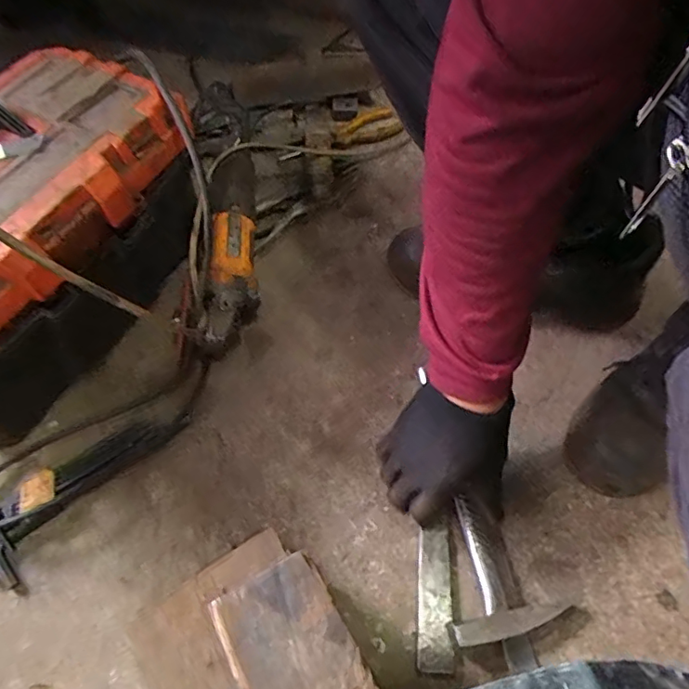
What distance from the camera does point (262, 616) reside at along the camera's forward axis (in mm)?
397

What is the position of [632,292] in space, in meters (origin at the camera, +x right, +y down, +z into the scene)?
(0.333, -0.061, 0.623)

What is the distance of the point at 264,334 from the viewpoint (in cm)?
65.0

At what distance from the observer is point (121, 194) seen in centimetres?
50.5

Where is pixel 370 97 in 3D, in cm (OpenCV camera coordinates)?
(4.1, -38.4, 83.9)

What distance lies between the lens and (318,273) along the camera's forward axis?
0.700 metres

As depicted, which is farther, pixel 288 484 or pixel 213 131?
pixel 213 131

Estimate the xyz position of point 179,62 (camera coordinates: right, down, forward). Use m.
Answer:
(-0.288, -0.493, 0.943)

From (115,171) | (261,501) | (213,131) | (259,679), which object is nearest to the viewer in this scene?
(259,679)

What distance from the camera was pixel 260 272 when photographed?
2.256ft

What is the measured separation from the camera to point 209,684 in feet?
1.461

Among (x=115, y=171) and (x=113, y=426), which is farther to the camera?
(x=113, y=426)

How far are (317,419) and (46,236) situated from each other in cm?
31.7

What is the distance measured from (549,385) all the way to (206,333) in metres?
0.398

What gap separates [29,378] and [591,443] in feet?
1.824

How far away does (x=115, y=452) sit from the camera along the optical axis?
57.2 cm

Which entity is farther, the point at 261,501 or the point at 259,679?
the point at 261,501

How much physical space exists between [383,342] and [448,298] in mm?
238

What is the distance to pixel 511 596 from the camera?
0.515 meters

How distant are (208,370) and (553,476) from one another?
1.322ft

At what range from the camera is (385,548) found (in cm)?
54.2

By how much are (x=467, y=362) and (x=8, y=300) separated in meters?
0.384

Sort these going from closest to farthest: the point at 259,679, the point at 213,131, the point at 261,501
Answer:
the point at 259,679
the point at 261,501
the point at 213,131
